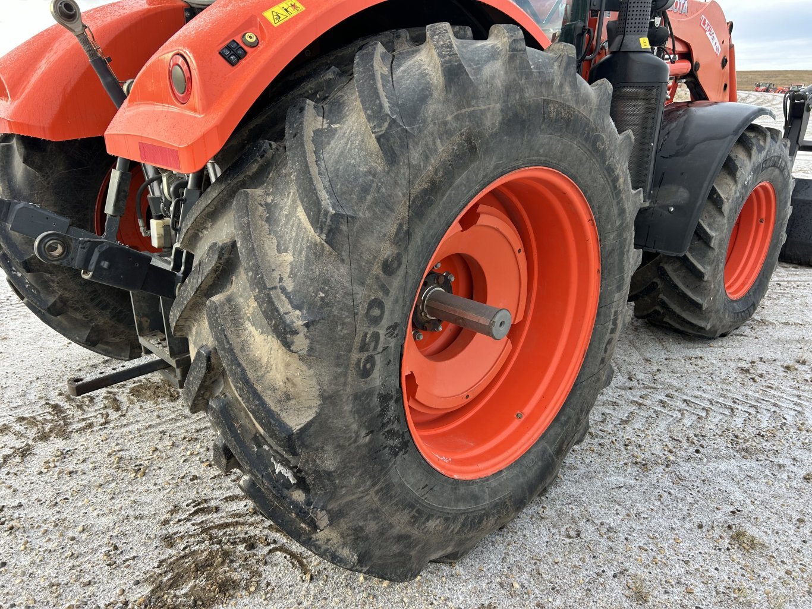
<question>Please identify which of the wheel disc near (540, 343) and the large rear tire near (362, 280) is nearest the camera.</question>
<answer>the large rear tire</answer>
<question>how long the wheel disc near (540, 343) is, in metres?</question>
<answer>1.04m</answer>
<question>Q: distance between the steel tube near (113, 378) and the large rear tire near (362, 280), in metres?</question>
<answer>1.42m</answer>
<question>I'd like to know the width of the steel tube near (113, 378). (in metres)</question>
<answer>0.05m</answer>
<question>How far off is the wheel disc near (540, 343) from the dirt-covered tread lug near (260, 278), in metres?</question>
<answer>1.17m</answer>
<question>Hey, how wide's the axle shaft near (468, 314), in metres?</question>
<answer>0.08m</answer>
